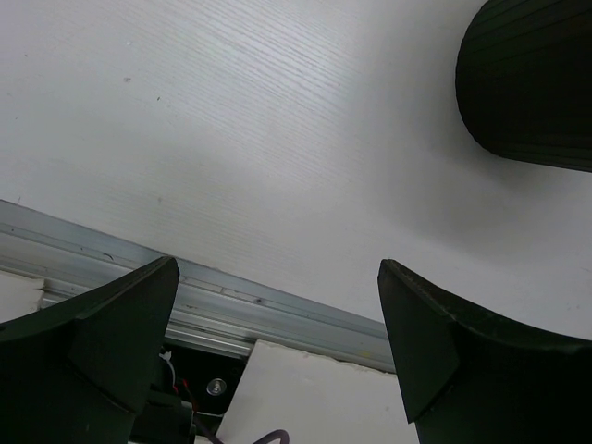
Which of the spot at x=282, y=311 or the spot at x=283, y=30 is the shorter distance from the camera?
The spot at x=283, y=30
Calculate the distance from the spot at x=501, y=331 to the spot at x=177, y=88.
0.309 metres
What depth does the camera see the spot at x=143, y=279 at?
0.117 metres
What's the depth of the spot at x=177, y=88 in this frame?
0.312 metres
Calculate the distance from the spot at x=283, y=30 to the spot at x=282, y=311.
0.273 metres
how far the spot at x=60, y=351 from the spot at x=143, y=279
0.043 metres
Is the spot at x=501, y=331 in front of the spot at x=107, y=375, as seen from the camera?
Yep
